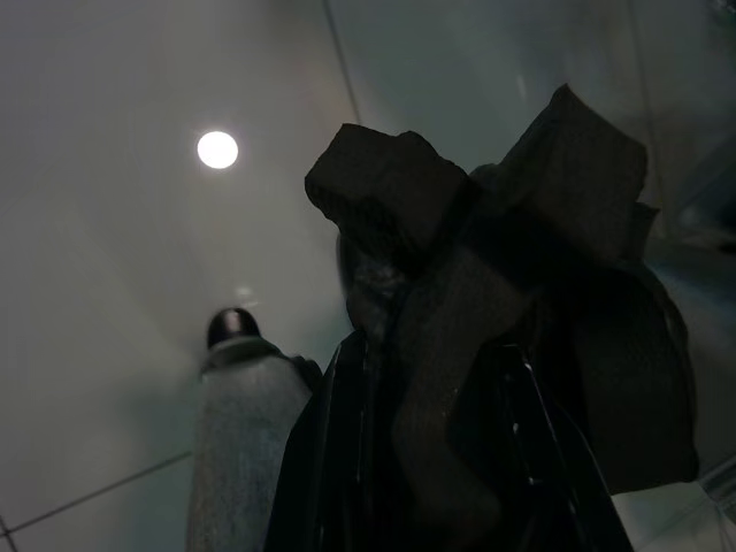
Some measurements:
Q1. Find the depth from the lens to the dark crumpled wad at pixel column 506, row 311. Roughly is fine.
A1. 10cm

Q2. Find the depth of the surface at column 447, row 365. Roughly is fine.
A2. 9cm

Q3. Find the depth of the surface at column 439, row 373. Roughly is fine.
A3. 9cm

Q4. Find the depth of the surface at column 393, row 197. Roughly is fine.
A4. 9cm

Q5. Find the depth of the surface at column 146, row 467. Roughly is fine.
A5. 57cm

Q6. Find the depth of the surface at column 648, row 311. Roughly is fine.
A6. 9cm

